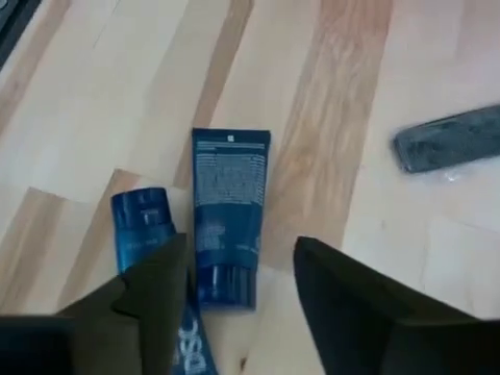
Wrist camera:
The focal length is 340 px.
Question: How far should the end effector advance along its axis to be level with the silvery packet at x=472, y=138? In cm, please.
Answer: about 9.8 cm

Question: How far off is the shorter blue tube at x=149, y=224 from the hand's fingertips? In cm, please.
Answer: about 6.5 cm

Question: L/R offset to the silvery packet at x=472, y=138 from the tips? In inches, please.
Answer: 5.6 in right

